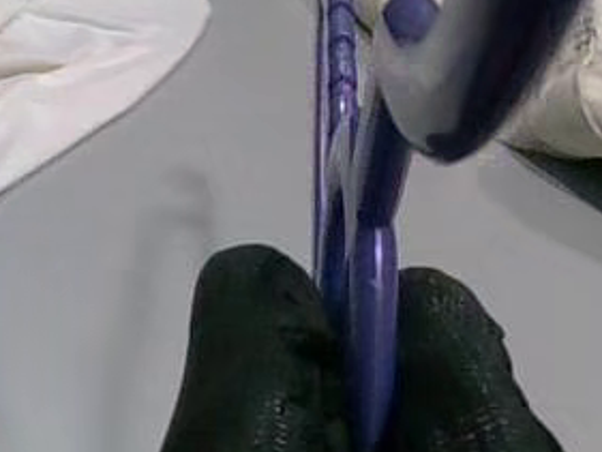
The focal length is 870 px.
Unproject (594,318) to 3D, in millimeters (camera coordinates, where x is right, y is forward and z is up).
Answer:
(104, 307, -33)

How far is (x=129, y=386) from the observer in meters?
0.249

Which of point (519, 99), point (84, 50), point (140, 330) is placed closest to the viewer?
point (519, 99)

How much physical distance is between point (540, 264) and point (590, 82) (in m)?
0.104

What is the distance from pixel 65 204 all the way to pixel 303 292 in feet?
0.896

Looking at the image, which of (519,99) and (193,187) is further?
(193,187)

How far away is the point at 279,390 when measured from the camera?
6.5 centimetres

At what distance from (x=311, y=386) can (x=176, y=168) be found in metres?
0.311

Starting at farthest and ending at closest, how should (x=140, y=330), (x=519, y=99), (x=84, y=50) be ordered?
(x=84, y=50) > (x=140, y=330) > (x=519, y=99)

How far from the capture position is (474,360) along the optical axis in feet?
0.236

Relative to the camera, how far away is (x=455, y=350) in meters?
0.073

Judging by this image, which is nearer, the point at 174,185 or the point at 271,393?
the point at 271,393

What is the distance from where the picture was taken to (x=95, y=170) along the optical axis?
36.1cm

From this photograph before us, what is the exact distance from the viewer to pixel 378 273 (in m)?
0.076

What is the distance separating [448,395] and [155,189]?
0.294 meters

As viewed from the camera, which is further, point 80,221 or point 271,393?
point 80,221

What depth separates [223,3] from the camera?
1.882 feet

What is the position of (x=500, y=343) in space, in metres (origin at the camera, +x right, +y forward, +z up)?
(0.018, 0.077, -0.011)

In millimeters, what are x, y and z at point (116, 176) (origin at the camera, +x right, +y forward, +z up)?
(-76, 358, 20)

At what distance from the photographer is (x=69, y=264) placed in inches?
11.79

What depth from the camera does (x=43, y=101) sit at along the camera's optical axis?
0.397m

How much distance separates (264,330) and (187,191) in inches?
11.31

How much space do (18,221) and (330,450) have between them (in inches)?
11.00
